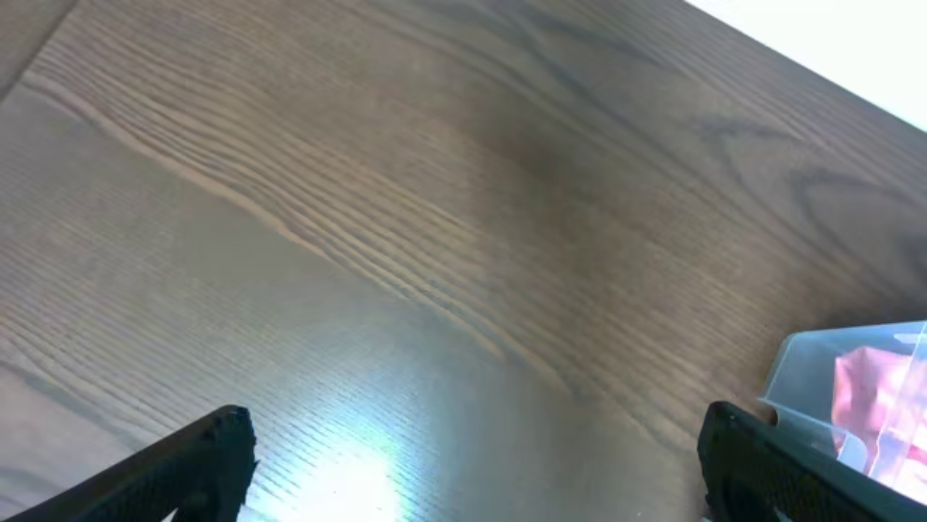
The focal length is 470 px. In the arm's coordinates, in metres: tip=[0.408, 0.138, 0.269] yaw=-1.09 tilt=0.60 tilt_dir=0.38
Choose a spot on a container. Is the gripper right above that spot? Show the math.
Container: pixel (800, 382)
Spot straight below the gripper: (438, 354)
Gap right in the picture ≈ 0.287 m
Gap up in the picture ≈ -0.019 m
Picture right, in the arm's axes = (cos(yaw), sin(yaw)) = (cos(-1.09), sin(-1.09)) = (0.462, -0.887)
Picture up, in the arm's axes = (-sin(yaw), cos(yaw)) = (0.887, 0.462)
Move = gap right * picture right + gap up * picture up = 0.287 * (0.462, -0.887) + (-0.019) * (0.887, 0.462) = (0.116, -0.263) m
Goal = tip + move = (0.408, 0.138) + (0.116, -0.263) = (0.524, -0.125) m
Distance to move = sqrt(0.116^2 + (-0.263)^2) = 0.287 m
Lined up (within 0.02 m)? 0.287 >= 0.02, so no
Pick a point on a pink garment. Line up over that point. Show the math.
Pink garment: pixel (871, 370)
Spot straight below the gripper: (438, 354)
Gap right in the picture ≈ 0.303 m
Gap up in the picture ≈ -0.006 m
Picture right, in the arm's axes = (cos(yaw), sin(yaw)) = (cos(-1.09), sin(-1.09)) = (0.462, -0.887)
Picture up, in the arm's axes = (-sin(yaw), cos(yaw)) = (0.887, 0.462)
Move = gap right * picture right + gap up * picture up = 0.303 * (0.462, -0.887) + (-0.006) * (0.887, 0.462) = (0.135, -0.272) m
Goal = tip + move = (0.408, 0.138) + (0.135, -0.272) = (0.543, -0.134) m
Distance to move = sqrt(0.135^2 + (-0.272)^2) = 0.304 m
Lined up already (within 0.02 m)? 0.304 >= 0.02, so no
